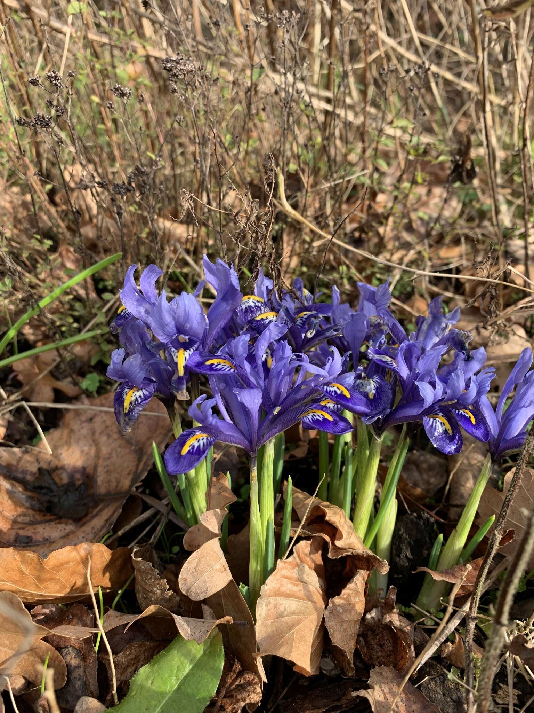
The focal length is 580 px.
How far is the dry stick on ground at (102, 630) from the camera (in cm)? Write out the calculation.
Edge pixels: (87, 565), (117, 701)
Physical size ≈ 5.0 cm
Apparent size = √((117 - 87)² + (701 - 565)²) = 139 px
Depth = focal length × physical size / apparent size = 580 × 5.0 / 139 = 20.9 cm
